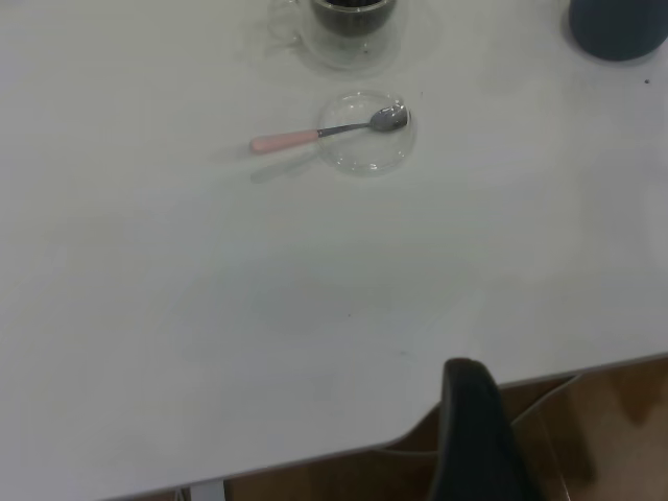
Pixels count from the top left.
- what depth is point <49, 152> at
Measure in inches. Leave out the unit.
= 21.5
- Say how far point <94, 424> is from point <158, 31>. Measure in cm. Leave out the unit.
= 36.1
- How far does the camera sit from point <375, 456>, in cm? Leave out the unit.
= 114.4
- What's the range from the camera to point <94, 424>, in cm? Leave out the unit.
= 45.3
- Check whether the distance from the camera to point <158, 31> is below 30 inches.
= yes
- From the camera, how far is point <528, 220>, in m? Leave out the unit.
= 0.513
